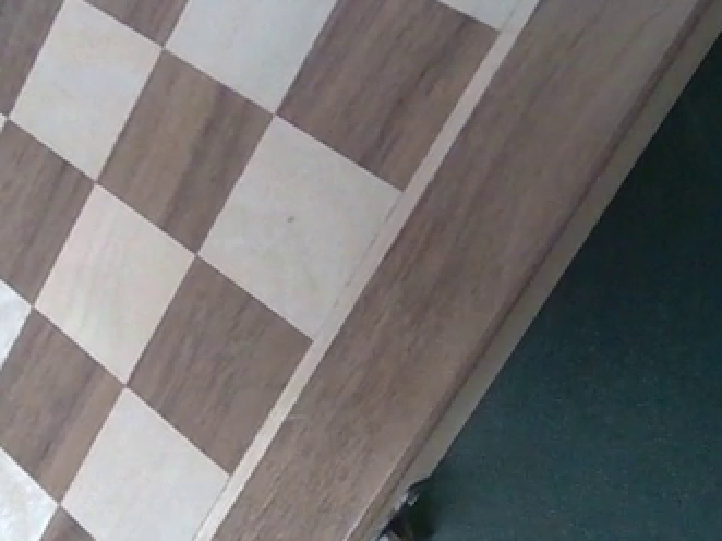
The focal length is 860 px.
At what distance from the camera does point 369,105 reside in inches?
5.99

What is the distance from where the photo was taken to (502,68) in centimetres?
14.4

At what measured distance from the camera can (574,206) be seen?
140 mm

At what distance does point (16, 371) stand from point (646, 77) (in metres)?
0.135

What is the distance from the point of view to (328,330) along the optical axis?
15.2 centimetres

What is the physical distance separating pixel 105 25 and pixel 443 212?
0.275 ft

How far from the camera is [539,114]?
141mm

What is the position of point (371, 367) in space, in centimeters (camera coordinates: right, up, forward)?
(0.2, -1.7, 14.8)

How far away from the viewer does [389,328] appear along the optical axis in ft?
0.484

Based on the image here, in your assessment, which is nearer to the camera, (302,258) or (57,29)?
(302,258)

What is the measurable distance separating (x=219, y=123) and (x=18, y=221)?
5.3 cm

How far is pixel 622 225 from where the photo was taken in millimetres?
159

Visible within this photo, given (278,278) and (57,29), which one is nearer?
(278,278)

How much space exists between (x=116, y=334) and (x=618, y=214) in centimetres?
9.9

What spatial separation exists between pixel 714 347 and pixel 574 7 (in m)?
0.062

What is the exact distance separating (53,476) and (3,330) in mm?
34

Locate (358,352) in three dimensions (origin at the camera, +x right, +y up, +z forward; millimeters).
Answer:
(-1, -14, 149)

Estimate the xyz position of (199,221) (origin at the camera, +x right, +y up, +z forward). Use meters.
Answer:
(-0.031, 0.009, 0.164)

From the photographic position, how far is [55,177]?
177mm

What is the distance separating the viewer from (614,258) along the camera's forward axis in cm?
15.9
